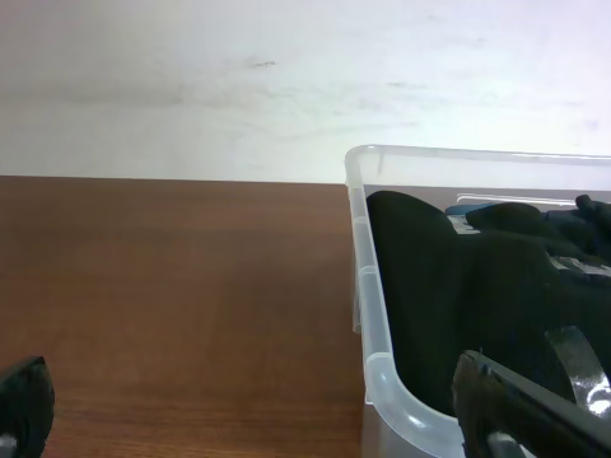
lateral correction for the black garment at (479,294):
right
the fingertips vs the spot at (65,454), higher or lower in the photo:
higher
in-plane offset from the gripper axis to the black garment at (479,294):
right 10 cm, down 4 cm
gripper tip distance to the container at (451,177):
32 cm
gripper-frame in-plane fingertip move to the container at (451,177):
right 17 cm, down 4 cm
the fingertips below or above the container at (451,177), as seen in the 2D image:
below
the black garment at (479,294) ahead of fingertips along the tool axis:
9 cm
